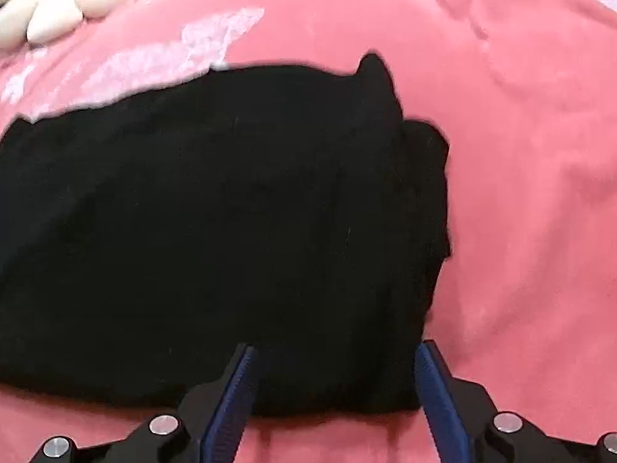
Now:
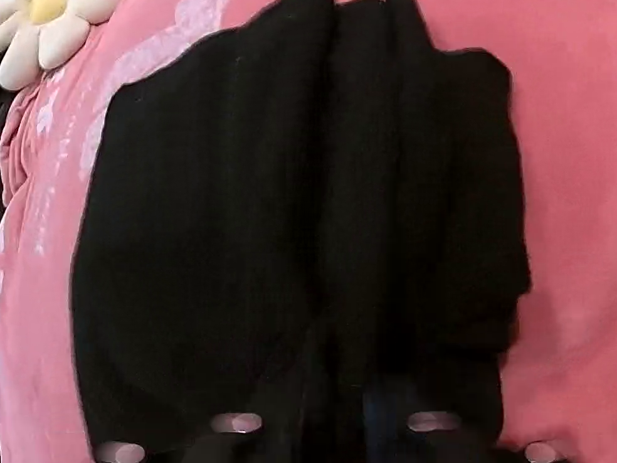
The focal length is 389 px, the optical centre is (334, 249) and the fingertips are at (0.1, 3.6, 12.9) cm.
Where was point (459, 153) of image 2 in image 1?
[406, 192]
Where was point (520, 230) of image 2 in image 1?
[442, 250]
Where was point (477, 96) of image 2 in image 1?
[425, 157]
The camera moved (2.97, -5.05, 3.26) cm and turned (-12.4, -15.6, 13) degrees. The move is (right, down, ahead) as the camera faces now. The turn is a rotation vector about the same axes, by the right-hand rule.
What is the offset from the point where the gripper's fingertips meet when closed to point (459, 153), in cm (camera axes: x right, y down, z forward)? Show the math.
Same point in image 1: (406, 192)
Lens distortion: small
Corrected for the turn = (406, 192) rotated by (12.4, 15.6, -13) degrees = (505, 61)
Disparity in y = 61 - 153 = -92 px
Pixels from centre = 61 - 249 = -188 px
Depth = (focal length × move down - pixels from centre × move ahead) / disparity = (389 × (-5.05) - (-188) × 3.26) / (-92) = (-1964.45 - (-612.88)) / (-92) = -1351.57 / (-92) = 14.7 cm
Right of the camera ≈ 5.0 cm
Down from the camera ≈ -3.9 cm
From the fingertips = (right, down, depth) - fingertips = (5.0, -3.9, 14.7) - (0.1, 3.6, 12.9) = (4.9, -7.5, 1.8) cm
Would the fingertips close on that exact spot? no
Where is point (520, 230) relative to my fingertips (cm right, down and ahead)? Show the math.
Same point in image 1: (442, 250)
Lens distortion: noticeable, but triangulation still works here
Corrected for the turn = (442, 250) rotated by (12.4, 15.6, -13) degrees = (561, 117)
Disparity in y = 117 - 230 = -113 px
Pixels from centre = 117 - 249 = -132 px
Depth = (focal length × move down - pixels from centre × move ahead) / disparity = (389 × (-5.05) - (-132) × 3.26) / (-113) = (-1964.45 - (-430.32)) / (-113) = -1534.13 / (-113) = 13.6 cm
Right of the camera ≈ 7.1 cm
Down from the camera ≈ -0.7 cm
From the fingertips = (right, down, depth) - fingertips = (7.1, -0.7, 13.6) - (0.1, 3.6, 12.9) = (7.0, -4.3, 0.7) cm
Would the fingertips close on that exact spot? no
